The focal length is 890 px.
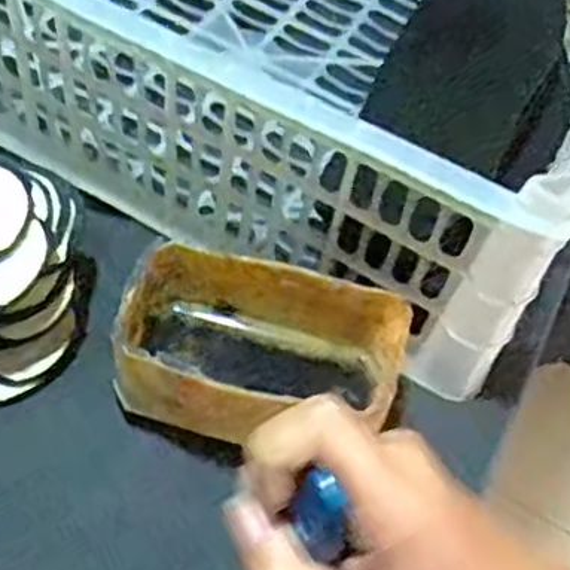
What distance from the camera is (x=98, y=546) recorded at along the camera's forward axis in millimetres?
398

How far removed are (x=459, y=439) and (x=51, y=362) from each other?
205mm

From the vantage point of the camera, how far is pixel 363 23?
0.60 meters

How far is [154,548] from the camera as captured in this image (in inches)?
15.74

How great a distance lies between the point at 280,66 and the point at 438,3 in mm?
104

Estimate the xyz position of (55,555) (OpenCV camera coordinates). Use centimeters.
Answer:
(-10.2, 12.0, 39.5)

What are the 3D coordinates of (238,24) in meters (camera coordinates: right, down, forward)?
(-0.031, -0.173, 0.590)

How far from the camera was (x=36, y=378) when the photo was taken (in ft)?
1.40

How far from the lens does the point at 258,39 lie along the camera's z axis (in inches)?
23.04

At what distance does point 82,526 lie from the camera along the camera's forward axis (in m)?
0.40

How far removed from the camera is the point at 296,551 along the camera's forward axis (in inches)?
10.14

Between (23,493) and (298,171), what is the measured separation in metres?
0.19

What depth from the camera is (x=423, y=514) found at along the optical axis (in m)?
0.26

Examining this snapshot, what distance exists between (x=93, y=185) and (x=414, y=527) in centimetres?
30.8

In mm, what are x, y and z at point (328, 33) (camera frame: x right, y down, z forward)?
(28, -169, 599)

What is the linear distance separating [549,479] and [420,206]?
123.0 centimetres

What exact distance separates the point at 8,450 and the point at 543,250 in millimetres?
254

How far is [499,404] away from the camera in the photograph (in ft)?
1.51
